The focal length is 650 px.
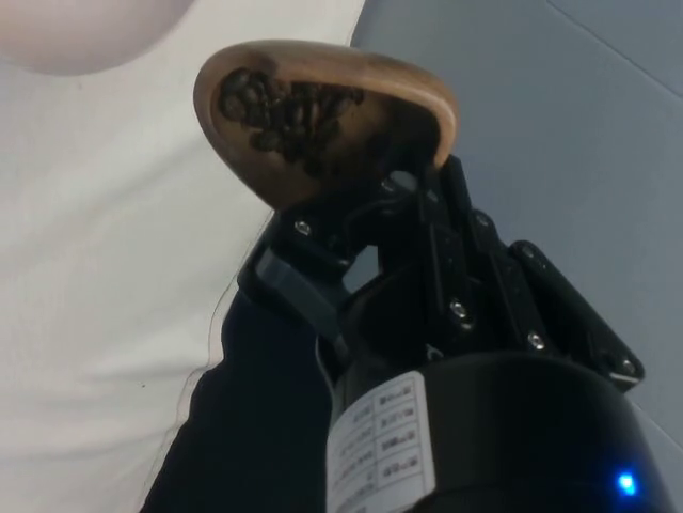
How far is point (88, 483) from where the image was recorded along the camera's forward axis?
73.6cm

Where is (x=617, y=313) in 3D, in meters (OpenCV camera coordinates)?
(0.438, 0.073, 1.047)

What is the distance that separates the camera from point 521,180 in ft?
3.666

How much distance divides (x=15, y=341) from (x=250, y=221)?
0.675 ft

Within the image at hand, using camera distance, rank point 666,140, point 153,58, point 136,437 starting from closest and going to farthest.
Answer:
point 153,58
point 136,437
point 666,140

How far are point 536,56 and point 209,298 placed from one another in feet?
2.508

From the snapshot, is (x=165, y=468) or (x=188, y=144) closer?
(x=188, y=144)

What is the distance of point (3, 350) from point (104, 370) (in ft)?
0.395

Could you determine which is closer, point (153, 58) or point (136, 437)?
point (153, 58)

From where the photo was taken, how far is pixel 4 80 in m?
0.331

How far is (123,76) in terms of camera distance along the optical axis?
1.234 feet

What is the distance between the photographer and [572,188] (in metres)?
1.081

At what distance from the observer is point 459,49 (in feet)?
3.716

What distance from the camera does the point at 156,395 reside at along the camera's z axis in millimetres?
693

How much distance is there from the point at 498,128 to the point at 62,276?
0.853 meters

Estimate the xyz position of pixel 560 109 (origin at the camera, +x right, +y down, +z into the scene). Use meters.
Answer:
(0.362, -0.264, 1.089)

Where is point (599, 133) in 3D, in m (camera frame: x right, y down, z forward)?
(0.415, -0.220, 1.063)

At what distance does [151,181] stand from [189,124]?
4.9 centimetres

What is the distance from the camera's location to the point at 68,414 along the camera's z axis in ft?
1.972

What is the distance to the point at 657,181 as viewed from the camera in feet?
3.360

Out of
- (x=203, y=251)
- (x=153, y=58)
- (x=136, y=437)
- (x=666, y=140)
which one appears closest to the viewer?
(x=153, y=58)

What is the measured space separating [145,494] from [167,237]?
20.24 inches

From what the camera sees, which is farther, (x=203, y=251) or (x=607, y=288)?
(x=607, y=288)
